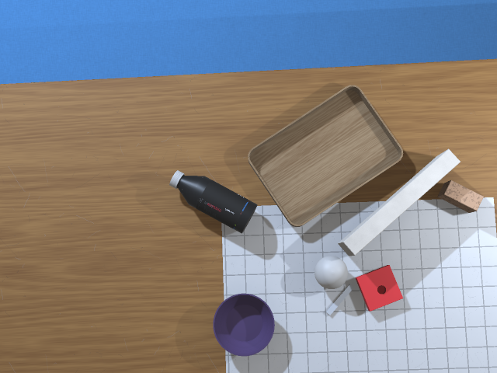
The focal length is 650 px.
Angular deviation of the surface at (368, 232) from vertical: 90°
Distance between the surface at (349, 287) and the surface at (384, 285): 5.9cm
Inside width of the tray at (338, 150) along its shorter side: 15.6cm
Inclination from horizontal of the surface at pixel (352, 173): 0°
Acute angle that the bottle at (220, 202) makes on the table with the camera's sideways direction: 29°
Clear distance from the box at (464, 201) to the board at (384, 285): 15.0cm
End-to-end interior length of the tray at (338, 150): 23.1cm
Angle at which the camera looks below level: 83°
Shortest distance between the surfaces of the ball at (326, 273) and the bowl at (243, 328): 9.2cm
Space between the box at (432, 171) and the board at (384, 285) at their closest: 3.9cm
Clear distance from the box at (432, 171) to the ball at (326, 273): 1.6cm
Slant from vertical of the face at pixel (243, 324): 90°
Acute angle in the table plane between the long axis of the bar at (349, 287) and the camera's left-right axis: 48°
